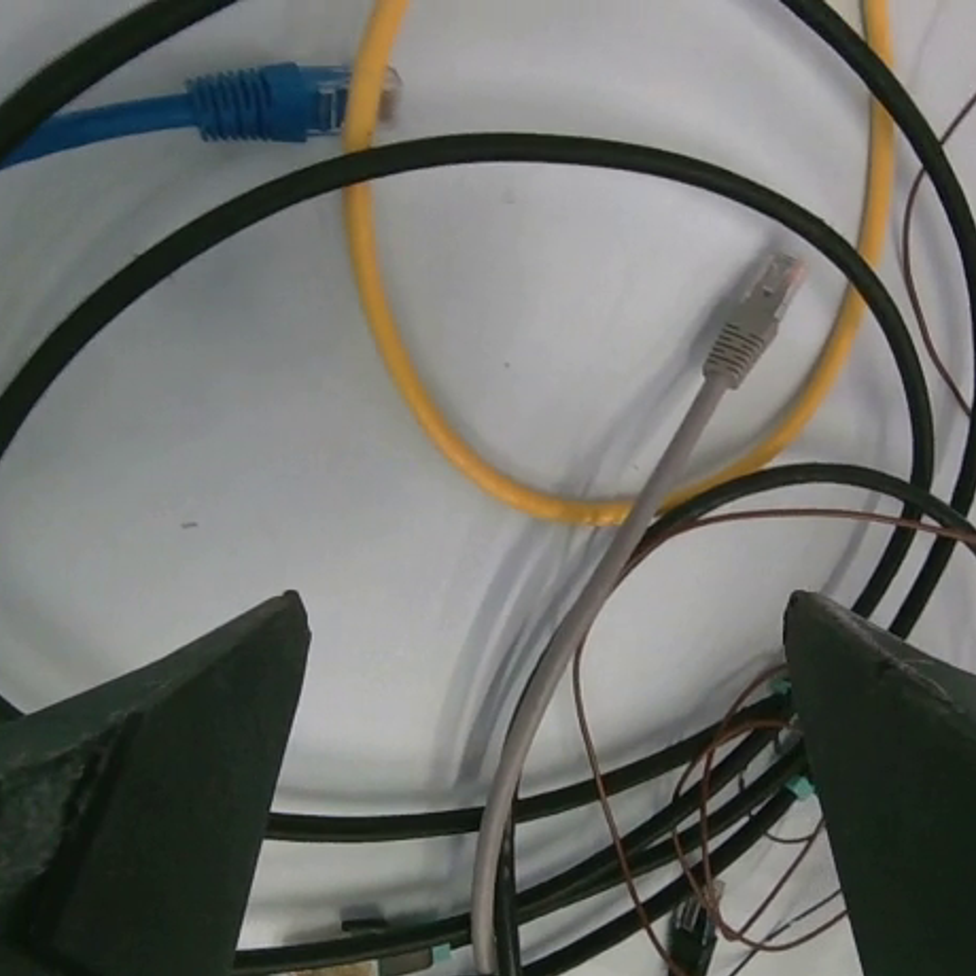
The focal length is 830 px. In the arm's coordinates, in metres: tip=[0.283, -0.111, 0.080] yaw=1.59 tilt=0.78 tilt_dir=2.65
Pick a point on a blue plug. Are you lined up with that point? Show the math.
Blue plug: pixel (270, 100)
Going straight down, the gripper lands at: (426, 532)
Offset right in the image ≈ -0.032 m
Offset up in the image ≈ 0.096 m
Image right, in the arm's axes = (cos(yaw), sin(yaw)) = (cos(1.59), sin(1.59)) = (-0.019, 1.000)
Image up, in the arm's axes = (-sin(yaw), cos(yaw)) = (-1.000, -0.019)
Move = offset right × image right + offset up × image up = -0.032 × (-0.019, 1.000) + 0.096 × (-1.000, -0.019) = (-0.095, -0.034) m
Target = tip + move = (0.283, -0.111) + (-0.095, -0.034) = (0.188, -0.145) m
Length of the move = √((-0.095)² + (-0.034)²) = 0.101 m
Lined up (within 0.02 m)? 0.101 ≥ 0.02, so no
